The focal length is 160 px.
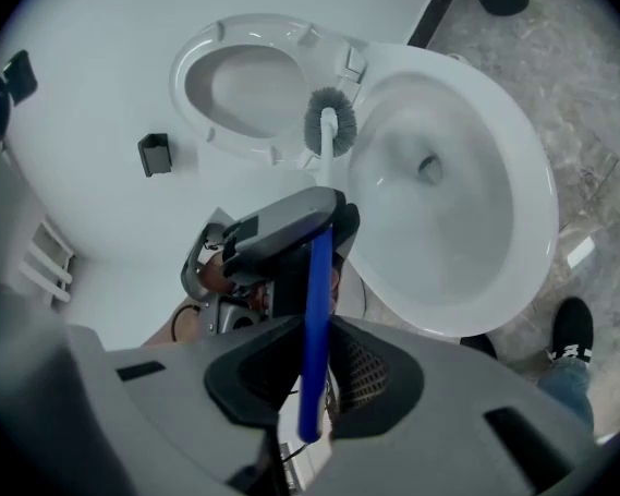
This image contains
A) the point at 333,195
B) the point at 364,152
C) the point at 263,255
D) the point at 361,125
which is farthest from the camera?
the point at 364,152

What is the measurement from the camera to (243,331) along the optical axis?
0.267 ft

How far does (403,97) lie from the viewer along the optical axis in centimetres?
22.6

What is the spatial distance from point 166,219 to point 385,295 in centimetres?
126.3

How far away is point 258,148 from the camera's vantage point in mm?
386

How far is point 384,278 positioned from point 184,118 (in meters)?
0.610

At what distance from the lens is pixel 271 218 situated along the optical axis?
105mm

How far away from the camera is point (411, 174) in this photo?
1.278 ft

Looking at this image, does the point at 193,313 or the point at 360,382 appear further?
the point at 193,313

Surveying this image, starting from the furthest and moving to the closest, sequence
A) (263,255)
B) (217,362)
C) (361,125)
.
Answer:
1. (361,125)
2. (263,255)
3. (217,362)

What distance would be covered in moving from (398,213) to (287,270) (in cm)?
34.2

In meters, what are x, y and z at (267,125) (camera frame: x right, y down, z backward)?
(-0.115, -0.318, -0.362)

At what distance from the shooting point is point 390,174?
1.304 ft

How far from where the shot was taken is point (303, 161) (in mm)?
415

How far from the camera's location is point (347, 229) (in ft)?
0.356

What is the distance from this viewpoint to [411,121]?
0.930ft

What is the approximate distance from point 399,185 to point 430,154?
0.123m

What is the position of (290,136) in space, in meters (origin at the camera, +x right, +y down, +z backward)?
(-0.053, -0.284, -0.368)

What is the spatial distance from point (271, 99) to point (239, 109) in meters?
0.095

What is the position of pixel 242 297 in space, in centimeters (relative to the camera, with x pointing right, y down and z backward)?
(-6.4, 4.7, -14.7)

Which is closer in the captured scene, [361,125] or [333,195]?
[333,195]

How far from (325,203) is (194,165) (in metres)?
0.919

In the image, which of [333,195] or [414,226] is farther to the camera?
[414,226]
